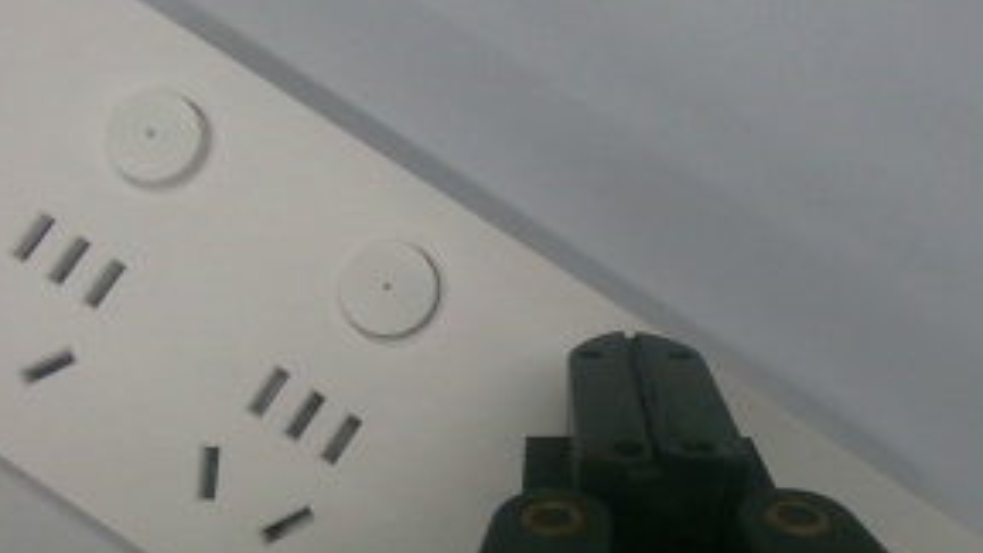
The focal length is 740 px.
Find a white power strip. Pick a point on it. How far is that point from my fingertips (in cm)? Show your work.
Where the fingertips would meet: pixel (603, 394), depth ≈ 11.2 cm
White power strip: pixel (145, 274), depth ≈ 10.8 cm
Ahead = object depth − fingertip depth = 10.8 − 11.2 = -0.4 cm
Right of the fingertips ≈ -6.7 cm
Down from the fingertips ≈ -1.8 cm
Total distance = √(ahead² + right² + down²) = √((-0.4)² + (-6.7)² + (-1.8)²) = 6.9 cm
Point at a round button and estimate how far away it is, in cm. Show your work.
Location: (387, 281)
Edge pixels: (339, 290), (438, 290)
Size in the image = 438 − 339 = 99 px
True size ≈ 1.4 cm
Distance = focal length × true size ÷ size in the image = 740 × 1.4 ÷ 99 = 10.5 cm
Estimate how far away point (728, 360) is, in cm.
14.1
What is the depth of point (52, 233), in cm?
10.8
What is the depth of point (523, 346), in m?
0.11
